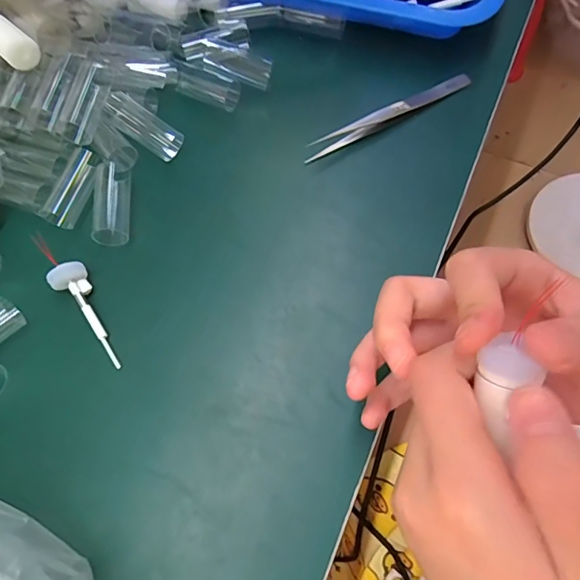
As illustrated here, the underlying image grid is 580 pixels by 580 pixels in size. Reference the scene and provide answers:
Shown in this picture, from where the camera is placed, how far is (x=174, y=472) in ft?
0.78

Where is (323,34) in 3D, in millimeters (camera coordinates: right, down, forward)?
(24, -187, 335)

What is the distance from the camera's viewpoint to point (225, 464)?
23.7 cm

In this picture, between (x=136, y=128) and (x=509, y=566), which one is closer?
(x=509, y=566)

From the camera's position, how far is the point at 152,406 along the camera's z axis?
0.25 metres

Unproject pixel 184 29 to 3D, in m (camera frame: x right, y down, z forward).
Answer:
(-0.076, -0.187, 0.328)

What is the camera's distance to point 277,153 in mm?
307

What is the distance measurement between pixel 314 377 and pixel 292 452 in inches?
1.60

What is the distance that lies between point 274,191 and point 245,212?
0.078ft

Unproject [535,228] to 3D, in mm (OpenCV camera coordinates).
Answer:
(597, -148, 1112)

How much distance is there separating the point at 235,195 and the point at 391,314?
157mm

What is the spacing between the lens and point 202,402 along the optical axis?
0.815ft

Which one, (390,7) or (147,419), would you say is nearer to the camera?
(147,419)

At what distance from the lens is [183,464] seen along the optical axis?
0.24 metres

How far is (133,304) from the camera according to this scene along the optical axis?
0.27 m

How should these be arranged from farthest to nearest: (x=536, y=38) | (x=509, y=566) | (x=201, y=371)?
1. (x=536, y=38)
2. (x=201, y=371)
3. (x=509, y=566)

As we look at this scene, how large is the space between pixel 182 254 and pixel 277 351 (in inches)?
3.41

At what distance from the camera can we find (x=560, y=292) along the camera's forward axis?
0.610 ft

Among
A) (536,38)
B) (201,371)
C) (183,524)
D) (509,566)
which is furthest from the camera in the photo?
(536,38)

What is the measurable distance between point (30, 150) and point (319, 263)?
202 mm

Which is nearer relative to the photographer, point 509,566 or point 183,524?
point 509,566

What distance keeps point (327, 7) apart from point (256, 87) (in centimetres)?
7.4

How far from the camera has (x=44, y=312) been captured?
27.0 cm
